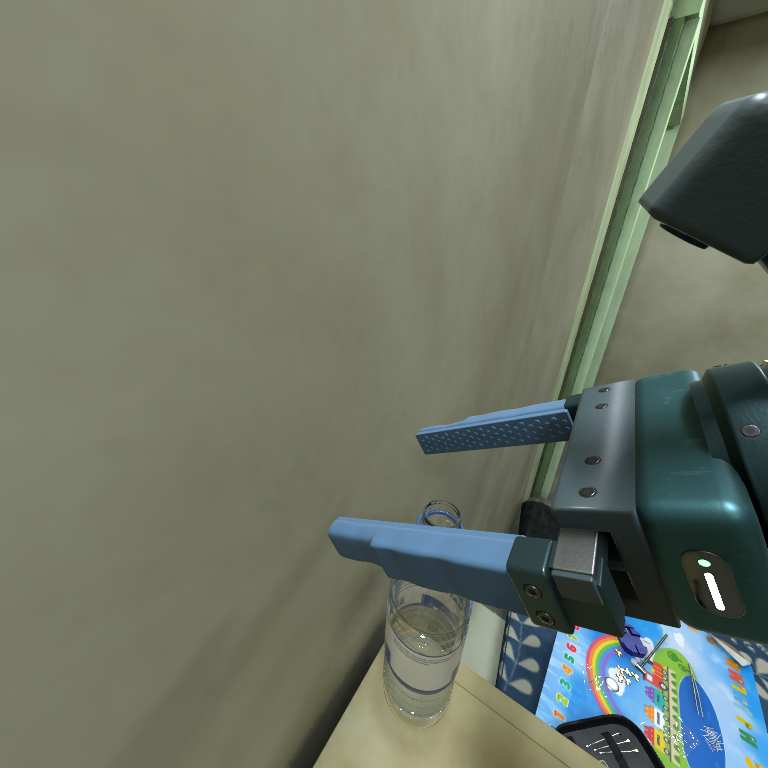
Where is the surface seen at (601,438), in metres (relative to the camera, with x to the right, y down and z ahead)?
(0.074, 0.019, 0.107)

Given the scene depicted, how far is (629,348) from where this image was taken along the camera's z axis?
91.45 inches

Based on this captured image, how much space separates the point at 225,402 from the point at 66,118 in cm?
8.4

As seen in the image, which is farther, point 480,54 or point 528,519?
point 528,519

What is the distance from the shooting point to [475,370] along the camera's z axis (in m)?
0.422

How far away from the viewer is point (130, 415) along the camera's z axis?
0.094 metres

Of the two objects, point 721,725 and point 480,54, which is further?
point 721,725

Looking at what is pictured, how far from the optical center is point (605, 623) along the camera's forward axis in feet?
0.256

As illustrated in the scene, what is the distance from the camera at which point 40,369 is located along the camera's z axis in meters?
0.076

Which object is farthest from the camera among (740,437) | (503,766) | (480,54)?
(503,766)

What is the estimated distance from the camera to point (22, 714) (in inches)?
3.55

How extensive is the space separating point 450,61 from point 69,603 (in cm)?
30.9

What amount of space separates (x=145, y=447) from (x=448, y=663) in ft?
0.845

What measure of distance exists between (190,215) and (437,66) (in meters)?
0.181

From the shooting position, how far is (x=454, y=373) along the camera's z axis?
1.143 ft

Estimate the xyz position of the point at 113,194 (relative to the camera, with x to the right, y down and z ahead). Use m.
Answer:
(-0.068, -0.048, 0.079)

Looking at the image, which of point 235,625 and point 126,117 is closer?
point 126,117

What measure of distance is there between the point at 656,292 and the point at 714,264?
296mm

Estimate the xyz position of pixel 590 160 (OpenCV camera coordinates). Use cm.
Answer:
(50.9, -55.1, 77.1)

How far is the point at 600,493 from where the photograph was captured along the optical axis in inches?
3.37

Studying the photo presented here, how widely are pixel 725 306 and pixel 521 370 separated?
7.118 ft

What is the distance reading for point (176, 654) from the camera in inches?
5.11

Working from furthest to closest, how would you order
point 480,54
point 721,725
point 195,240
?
point 721,725 → point 480,54 → point 195,240
